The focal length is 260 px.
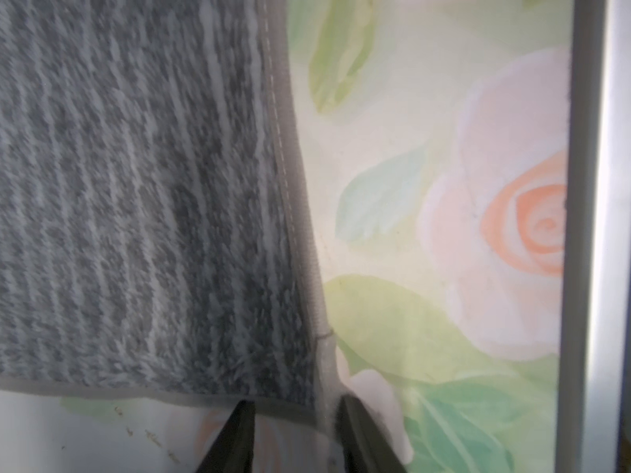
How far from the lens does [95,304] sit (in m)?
0.096

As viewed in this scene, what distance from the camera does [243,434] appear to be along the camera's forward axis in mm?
72

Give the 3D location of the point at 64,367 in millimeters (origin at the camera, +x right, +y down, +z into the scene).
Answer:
(-107, 52, 105)

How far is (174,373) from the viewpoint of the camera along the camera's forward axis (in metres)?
0.097

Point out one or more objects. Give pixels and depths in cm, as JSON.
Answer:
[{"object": "dishcloth", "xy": [133, 205], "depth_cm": 8.8}]

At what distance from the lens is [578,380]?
0.081 metres

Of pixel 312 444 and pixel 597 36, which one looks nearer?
pixel 597 36

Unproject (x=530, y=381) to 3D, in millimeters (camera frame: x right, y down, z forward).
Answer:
(65, 42, 83)

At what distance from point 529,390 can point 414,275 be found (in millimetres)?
48

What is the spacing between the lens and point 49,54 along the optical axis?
0.090 metres

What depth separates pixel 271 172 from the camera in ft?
0.274

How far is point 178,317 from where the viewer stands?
0.306 feet

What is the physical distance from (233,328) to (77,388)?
0.082 m

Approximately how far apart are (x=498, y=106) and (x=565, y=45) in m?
0.019

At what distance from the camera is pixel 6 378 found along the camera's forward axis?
11.4 cm

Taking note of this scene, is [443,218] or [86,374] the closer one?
[443,218]
